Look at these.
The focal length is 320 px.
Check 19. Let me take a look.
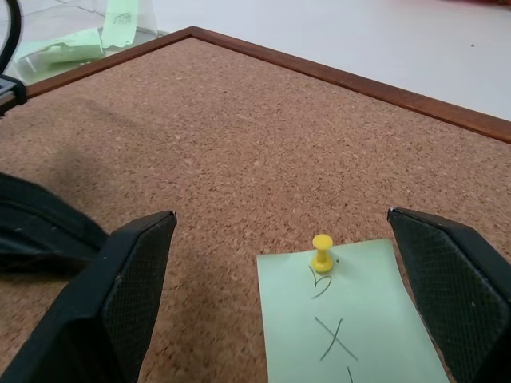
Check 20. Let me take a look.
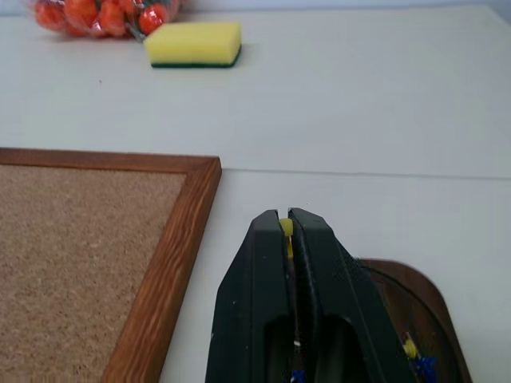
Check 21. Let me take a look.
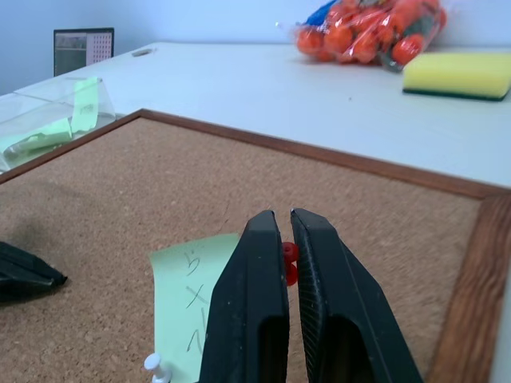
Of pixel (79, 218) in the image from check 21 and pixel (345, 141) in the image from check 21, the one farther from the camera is pixel (345, 141) in the image from check 21.
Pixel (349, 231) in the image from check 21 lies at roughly 18.1 cm from the camera.
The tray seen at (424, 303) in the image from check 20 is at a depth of 14.2 cm.
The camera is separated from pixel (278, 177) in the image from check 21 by 23.6 cm.
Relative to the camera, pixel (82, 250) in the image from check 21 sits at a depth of 19.9 cm.
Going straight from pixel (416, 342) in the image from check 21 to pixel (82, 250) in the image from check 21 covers 19.1 cm.
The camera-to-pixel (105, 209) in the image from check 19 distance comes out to 14.2 cm.
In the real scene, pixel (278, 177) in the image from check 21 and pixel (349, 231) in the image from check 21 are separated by 7.4 cm, point to point.
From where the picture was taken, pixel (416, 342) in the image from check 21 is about 12.6 cm away.
